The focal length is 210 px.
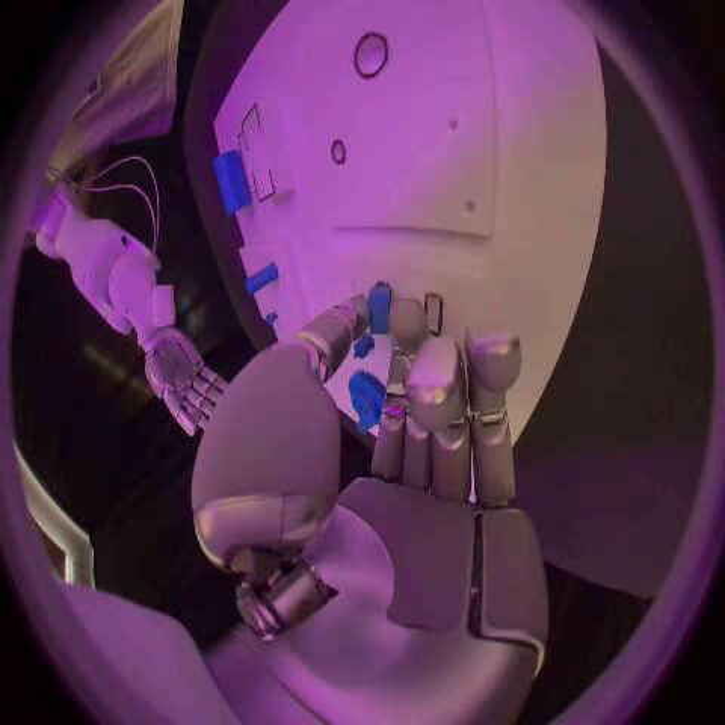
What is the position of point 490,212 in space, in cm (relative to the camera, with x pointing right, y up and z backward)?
(5.8, 5.6, -7.5)

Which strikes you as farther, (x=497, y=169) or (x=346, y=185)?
(x=346, y=185)

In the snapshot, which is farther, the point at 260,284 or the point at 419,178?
the point at 260,284

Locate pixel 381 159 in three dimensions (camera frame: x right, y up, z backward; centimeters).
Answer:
(0.8, 8.9, -9.1)

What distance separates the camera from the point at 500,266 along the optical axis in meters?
0.087

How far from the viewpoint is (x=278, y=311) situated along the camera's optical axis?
26.6 centimetres

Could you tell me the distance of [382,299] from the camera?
13.0cm

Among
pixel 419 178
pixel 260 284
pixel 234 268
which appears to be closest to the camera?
pixel 419 178

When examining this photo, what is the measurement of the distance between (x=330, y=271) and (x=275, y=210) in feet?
0.298

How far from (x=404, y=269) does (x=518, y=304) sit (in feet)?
0.230

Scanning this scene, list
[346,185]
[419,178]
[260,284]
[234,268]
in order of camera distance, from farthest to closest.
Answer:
[234,268] → [260,284] → [346,185] → [419,178]

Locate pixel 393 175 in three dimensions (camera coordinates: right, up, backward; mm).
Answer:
(15, 81, -92)

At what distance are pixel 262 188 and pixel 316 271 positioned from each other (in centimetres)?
8.4

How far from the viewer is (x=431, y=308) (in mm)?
119

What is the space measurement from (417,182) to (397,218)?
0.069 feet

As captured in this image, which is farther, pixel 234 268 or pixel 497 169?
pixel 234 268

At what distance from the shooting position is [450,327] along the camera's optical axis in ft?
0.398

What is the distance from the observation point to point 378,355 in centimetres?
19.4

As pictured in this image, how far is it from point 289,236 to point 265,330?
0.248m

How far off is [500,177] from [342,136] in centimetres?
9.2

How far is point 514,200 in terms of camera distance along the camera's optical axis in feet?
0.221

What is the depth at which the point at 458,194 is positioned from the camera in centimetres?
7.9

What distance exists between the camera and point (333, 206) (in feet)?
0.421
